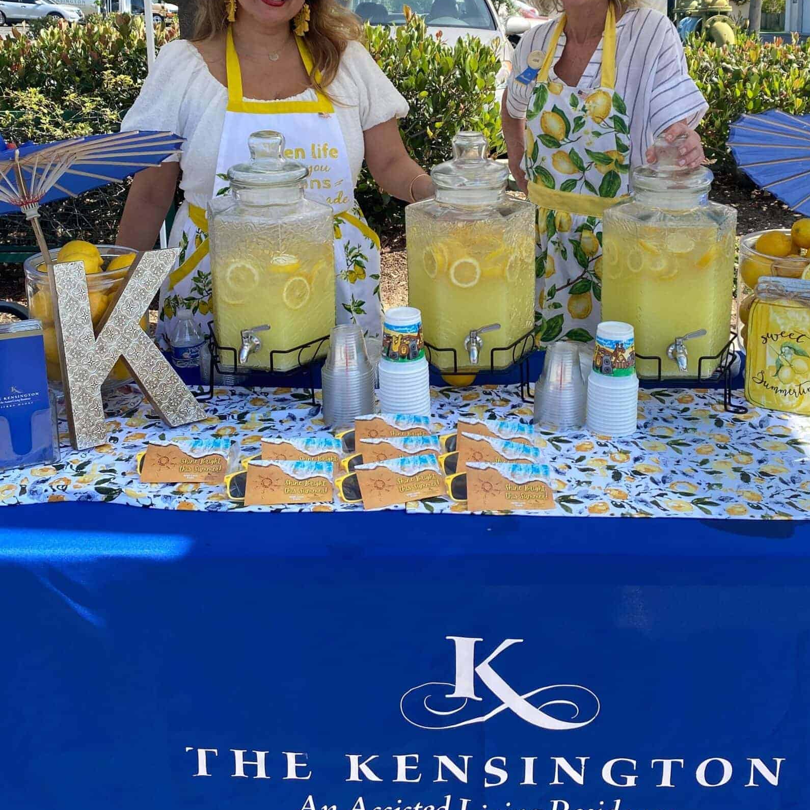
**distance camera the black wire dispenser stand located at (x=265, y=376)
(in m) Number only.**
1.848

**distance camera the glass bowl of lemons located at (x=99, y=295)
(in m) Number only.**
1.712

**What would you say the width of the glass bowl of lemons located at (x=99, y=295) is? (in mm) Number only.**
172

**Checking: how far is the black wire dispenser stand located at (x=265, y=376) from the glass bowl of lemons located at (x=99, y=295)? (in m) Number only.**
0.275

